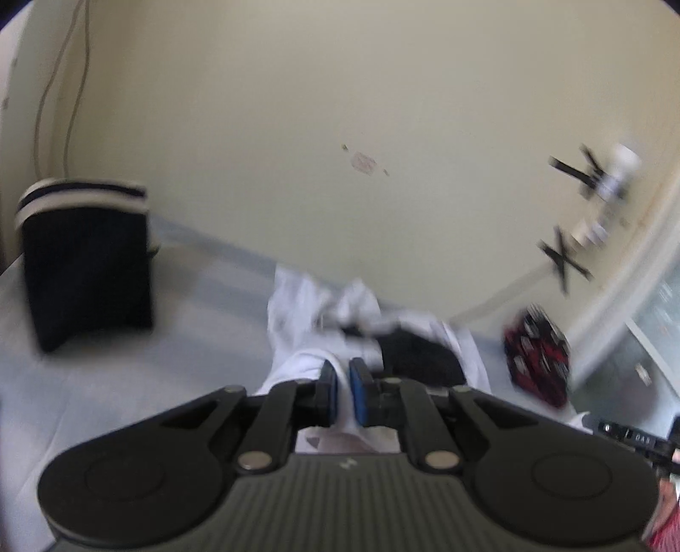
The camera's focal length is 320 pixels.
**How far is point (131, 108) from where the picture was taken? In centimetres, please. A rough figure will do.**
The camera is 39 cm from point (131, 108).

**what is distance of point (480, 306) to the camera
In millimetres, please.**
About 626 mm from the camera.

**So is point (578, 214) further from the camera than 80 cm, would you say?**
No

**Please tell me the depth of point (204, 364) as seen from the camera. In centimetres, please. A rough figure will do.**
The depth is 31 cm.

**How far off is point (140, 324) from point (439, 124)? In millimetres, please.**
roughly 515 mm

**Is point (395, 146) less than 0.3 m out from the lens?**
No

